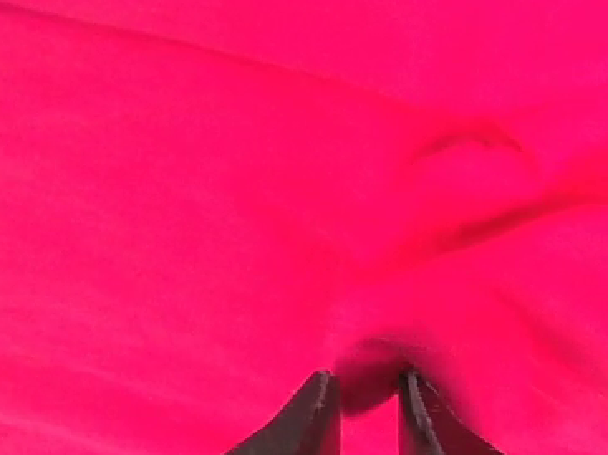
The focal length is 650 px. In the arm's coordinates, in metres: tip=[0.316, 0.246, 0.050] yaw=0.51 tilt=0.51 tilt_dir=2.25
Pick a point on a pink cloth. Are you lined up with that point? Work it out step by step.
Pink cloth: pixel (169, 158)
Spot straight below the gripper: (377, 338)
Gap right in the picture ≈ -0.053 m
Gap up in the picture ≈ 0.047 m
Picture right, in the arm's axes = (cos(yaw), sin(yaw)) = (cos(0.51), sin(0.51)) = (0.873, 0.488)
Picture up, in the arm's axes = (-sin(yaw), cos(yaw)) = (-0.488, 0.873)
Move = gap right × picture right + gap up × picture up = -0.053 × (0.873, 0.488) + 0.047 × (-0.488, 0.873) = (-0.069, 0.015) m
Goal = tip + move = (0.316, 0.246) + (-0.069, 0.015) = (0.247, 0.261) m
Distance to move = √((-0.069)² + 0.015²) = 0.071 m
Lined up (within 0.02 m)? 0.071 ≥ 0.02, so no
